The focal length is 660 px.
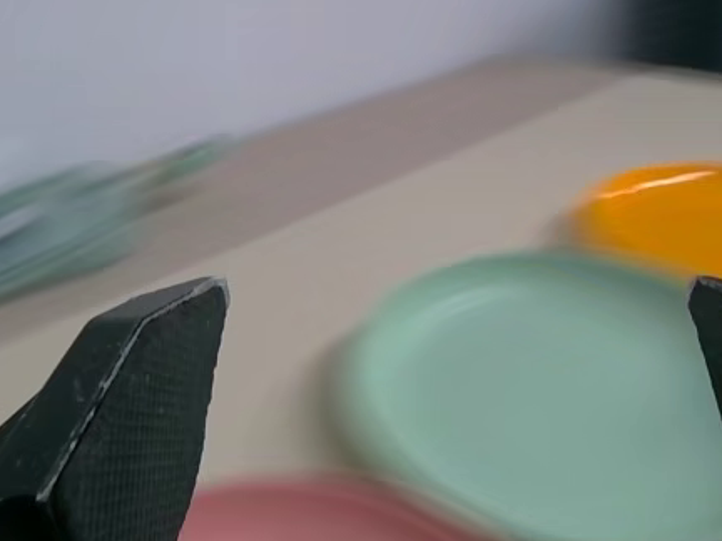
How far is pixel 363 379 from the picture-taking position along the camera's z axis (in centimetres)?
29.5

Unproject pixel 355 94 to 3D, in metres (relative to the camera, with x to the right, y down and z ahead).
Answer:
(-0.006, -0.210, 0.779)

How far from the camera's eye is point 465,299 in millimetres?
349

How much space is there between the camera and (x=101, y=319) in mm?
78

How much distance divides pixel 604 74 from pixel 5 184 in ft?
2.232

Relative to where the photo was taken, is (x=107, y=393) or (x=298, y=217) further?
(x=298, y=217)

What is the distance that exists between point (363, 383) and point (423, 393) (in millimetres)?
27

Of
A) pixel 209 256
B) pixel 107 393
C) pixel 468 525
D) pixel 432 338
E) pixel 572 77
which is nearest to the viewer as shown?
pixel 107 393

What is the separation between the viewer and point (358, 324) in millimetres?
350

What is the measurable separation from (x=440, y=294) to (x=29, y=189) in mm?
356

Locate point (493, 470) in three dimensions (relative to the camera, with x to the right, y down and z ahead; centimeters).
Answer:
(5.1, 7.6, 25.1)

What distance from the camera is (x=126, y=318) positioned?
0.077 meters

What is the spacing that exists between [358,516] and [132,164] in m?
0.466

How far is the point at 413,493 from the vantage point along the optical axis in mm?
238

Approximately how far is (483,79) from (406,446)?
0.658 meters

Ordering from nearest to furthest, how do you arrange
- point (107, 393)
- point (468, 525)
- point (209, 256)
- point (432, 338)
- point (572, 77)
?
point (107, 393) → point (468, 525) → point (432, 338) → point (209, 256) → point (572, 77)

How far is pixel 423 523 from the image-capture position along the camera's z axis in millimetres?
219

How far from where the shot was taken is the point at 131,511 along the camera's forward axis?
69 millimetres

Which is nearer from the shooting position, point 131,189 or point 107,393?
point 107,393

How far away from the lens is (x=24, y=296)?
41.7 centimetres

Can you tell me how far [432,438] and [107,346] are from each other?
21.4 centimetres

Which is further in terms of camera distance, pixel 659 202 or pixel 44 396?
pixel 659 202

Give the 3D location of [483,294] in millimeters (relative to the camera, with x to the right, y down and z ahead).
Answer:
(66, 13, 353)
